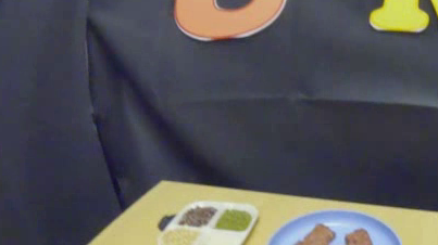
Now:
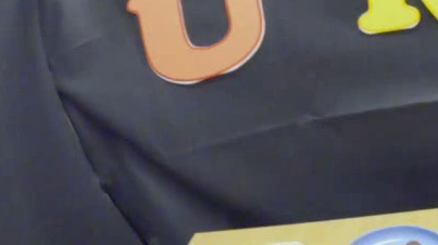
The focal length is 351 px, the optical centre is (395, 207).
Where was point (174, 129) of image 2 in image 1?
[175, 80]
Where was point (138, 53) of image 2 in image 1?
[168, 3]
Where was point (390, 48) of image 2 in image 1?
[393, 46]
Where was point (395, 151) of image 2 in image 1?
[371, 145]
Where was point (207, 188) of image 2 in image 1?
[187, 139]
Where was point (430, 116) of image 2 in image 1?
[414, 119]
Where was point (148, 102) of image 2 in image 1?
[161, 48]
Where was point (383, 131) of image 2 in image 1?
[364, 124]
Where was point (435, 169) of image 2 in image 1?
[405, 172]
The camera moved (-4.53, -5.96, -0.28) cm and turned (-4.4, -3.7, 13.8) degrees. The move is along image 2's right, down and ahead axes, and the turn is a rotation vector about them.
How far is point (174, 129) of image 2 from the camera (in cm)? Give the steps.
In image 1: (175, 80)
Lens distortion: too large to triangulate
Estimated depth ≈ 65.5 cm
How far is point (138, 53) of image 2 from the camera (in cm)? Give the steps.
In image 1: (168, 3)
Lens distortion: too large to triangulate
Estimated depth ≈ 53.6 cm
